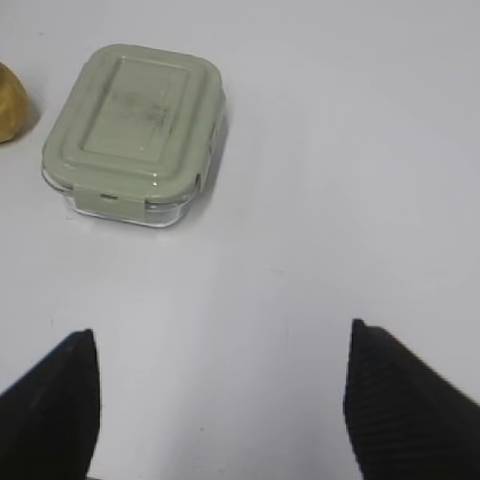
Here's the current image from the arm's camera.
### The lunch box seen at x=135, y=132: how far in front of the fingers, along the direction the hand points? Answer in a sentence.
Moving straight along its axis, the tool tip reaches the level of the lunch box after 11.0 inches.

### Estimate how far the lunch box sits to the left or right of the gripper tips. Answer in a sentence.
The off-center distance of the lunch box from the gripper centerline is 2.2 inches left.

